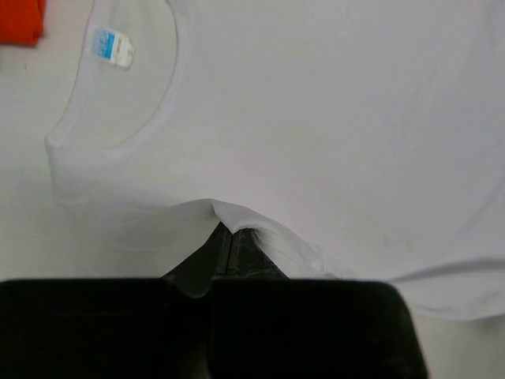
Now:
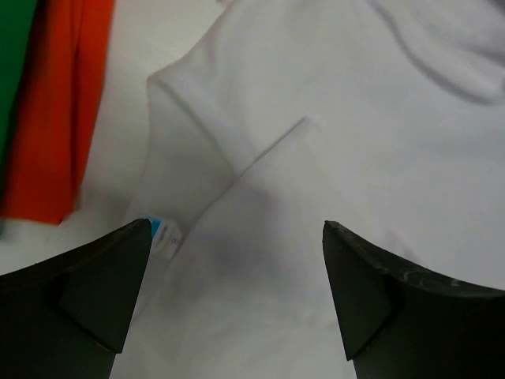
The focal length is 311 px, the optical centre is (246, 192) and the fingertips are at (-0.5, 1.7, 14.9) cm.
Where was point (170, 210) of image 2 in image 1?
[120, 25]
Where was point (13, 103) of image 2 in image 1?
out of view
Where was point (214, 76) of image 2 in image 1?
out of view
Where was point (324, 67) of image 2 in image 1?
out of view
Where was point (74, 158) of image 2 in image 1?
out of view
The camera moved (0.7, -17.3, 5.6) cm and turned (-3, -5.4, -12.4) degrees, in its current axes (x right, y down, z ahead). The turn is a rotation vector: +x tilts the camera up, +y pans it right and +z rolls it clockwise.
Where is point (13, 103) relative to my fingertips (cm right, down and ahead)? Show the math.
Match in image 1: out of view, so can't triangulate
Depth by eye ≈ 14.7 cm
Right of the camera ≈ -11.2 cm
Down from the camera ≈ -4.3 cm
Offset = (right, down, depth) - fingertips = (-11.2, -4.3, 14.7) - (-0.5, 1.7, 14.9) = (-10.7, -6.0, -0.2) cm
Between the fingers? no
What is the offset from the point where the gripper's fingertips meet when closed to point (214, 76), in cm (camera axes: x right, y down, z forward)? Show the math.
Match in image 1: out of view, so can't triangulate
Depth by eye ≈ 19.0 cm
Right of the camera = (x - centre x) * depth / focal length = (214 - 246) * 19.0 / 311 = -2.0 cm
Down from the camera = (y - centre y) * depth / focal length = (76 - 192) * 19.0 / 311 = -7.1 cm
Offset = (right, down, depth) - fingertips = (-2.0, -7.1, 19.0) - (-0.5, 1.7, 14.9) = (-1.5, -8.8, 4.1) cm
Between the fingers? no
